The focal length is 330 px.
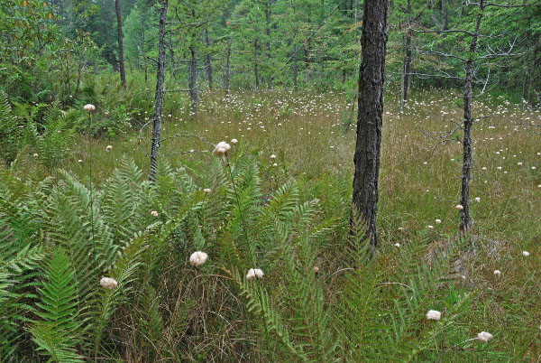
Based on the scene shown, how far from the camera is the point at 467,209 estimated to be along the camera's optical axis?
3.08 metres

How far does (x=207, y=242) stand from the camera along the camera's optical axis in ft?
7.96

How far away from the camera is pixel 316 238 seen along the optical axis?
9.11ft

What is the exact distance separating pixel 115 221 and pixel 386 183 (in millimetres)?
3393

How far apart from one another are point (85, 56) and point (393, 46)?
25.2 ft

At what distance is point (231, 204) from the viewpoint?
2846 mm

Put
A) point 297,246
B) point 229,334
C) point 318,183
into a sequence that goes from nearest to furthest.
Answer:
1. point 229,334
2. point 297,246
3. point 318,183

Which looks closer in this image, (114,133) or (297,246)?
(297,246)

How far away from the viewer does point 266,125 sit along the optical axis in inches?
296

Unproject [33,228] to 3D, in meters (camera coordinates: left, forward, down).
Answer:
(1.53, 2.17, 0.30)

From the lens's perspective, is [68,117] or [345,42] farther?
[345,42]

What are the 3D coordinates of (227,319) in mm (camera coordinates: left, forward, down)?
(255, 1991, 818)

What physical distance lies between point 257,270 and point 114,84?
348 inches

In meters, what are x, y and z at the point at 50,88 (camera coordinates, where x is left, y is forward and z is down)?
(4.92, 7.47, -2.06)

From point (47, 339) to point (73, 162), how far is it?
15.8ft

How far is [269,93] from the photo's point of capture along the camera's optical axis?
13.4 meters

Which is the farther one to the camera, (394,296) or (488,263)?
(488,263)

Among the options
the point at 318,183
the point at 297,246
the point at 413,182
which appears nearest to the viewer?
the point at 297,246

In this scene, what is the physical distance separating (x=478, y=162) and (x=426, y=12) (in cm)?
773

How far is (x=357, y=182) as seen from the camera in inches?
95.3

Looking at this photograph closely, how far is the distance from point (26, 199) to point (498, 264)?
12.8 ft

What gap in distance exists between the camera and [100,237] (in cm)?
219

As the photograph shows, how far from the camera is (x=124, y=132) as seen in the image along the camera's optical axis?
7.14m
